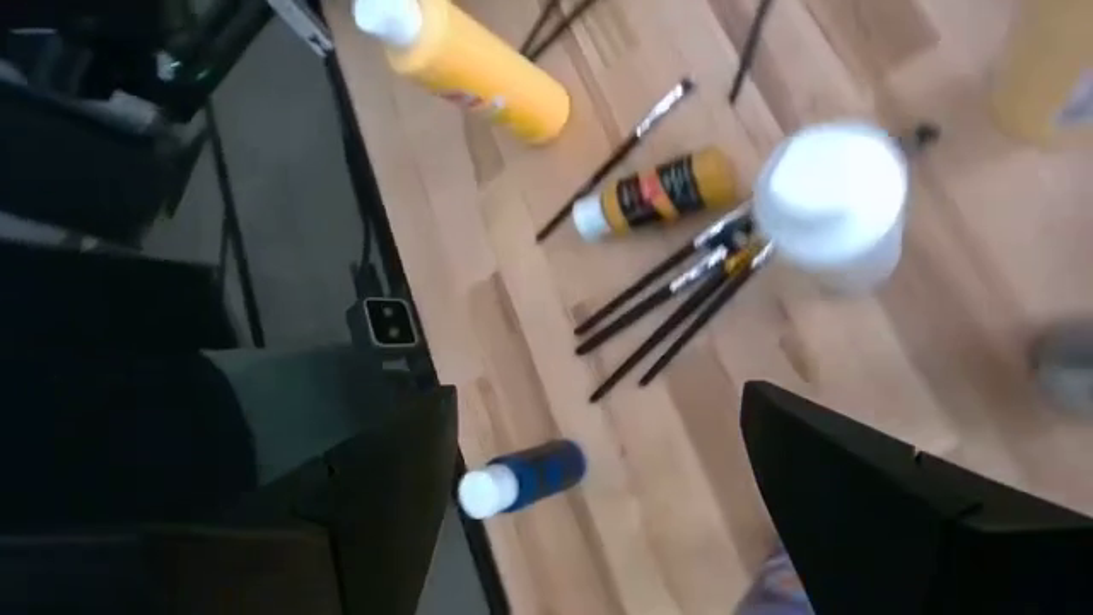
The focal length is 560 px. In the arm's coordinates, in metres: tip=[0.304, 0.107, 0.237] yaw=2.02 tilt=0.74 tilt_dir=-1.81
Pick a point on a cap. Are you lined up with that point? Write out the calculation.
Cap: pixel (487, 486)
Where the gripper would land if lowered vertically: (831, 371)
Offset right in the picture ~ -0.160 m
Offset up in the picture ~ -0.065 m
Picture right, in the arm's axes = (cos(yaw), sin(yaw)) = (cos(2.02), sin(2.02)) = (-0.434, 0.901)
Picture up, in the arm's axes = (-sin(yaw), cos(yaw)) = (-0.901, -0.434)
Move = offset right * picture right + offset up * picture up = -0.160 * (-0.434, 0.901) + (-0.065) * (-0.901, -0.434) = (0.128, -0.116) m
Goal = tip + move = (0.304, 0.107) + (0.128, -0.116) = (0.432, -0.009) m
Length of the move = sqrt(0.128**2 + (-0.116)**2) = 0.173 m
Lined up (within 0.02 m)? 0.173 >= 0.02, so no
